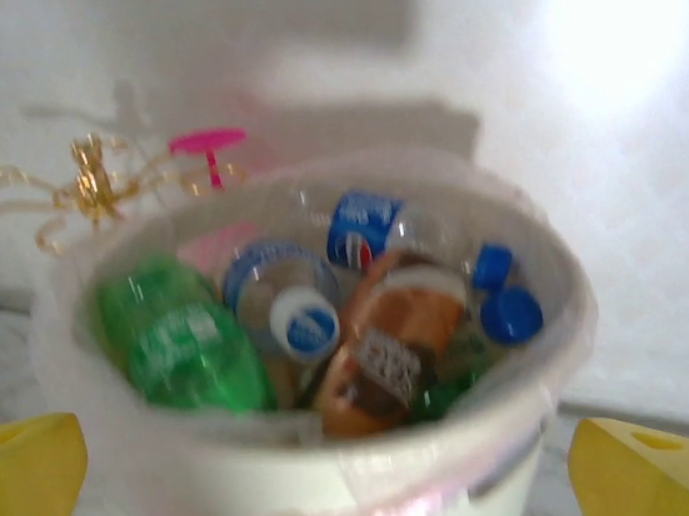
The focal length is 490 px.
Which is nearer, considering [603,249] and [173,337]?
[173,337]

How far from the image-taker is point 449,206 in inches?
13.57

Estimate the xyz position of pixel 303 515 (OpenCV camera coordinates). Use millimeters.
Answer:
(-13, 81, 155)

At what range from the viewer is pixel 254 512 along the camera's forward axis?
0.503 feet

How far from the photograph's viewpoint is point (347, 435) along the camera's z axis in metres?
0.224

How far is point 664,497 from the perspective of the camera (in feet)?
0.235

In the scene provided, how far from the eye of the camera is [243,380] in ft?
0.695

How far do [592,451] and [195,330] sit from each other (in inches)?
6.80

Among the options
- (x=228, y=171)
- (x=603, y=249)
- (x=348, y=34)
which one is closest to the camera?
(x=348, y=34)

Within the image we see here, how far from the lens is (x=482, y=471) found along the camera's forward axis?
168 millimetres

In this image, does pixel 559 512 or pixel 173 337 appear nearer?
pixel 173 337

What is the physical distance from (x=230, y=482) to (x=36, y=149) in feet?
2.049

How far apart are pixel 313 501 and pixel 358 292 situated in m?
0.128

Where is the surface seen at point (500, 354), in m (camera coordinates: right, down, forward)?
(0.086, 0.053, 0.274)

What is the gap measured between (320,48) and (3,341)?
63.7 cm

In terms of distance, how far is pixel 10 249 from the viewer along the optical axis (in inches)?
28.89

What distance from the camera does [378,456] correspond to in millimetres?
151

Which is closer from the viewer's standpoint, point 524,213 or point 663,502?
point 663,502

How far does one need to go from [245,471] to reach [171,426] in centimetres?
2.9

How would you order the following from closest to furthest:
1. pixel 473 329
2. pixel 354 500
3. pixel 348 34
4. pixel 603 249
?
pixel 354 500, pixel 473 329, pixel 348 34, pixel 603 249

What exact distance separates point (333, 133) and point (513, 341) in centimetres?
29.0

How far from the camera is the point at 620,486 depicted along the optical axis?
0.081 m

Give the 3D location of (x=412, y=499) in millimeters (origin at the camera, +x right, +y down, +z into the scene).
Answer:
(22, 78, 160)
